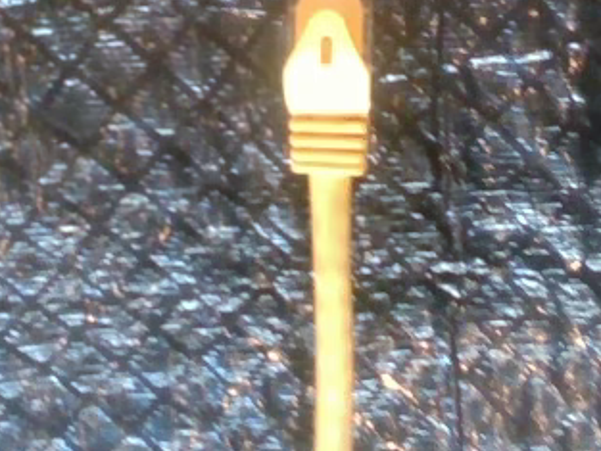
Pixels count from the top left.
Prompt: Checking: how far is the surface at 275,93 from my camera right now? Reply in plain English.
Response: The picture puts the surface at 275,93 at a depth of 177 mm.

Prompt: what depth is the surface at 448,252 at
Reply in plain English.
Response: The surface at 448,252 lies at roughly 185 mm from the camera.

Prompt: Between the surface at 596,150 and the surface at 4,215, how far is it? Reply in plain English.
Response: As the crow flies, the surface at 4,215 to the surface at 596,150 is 92 mm.

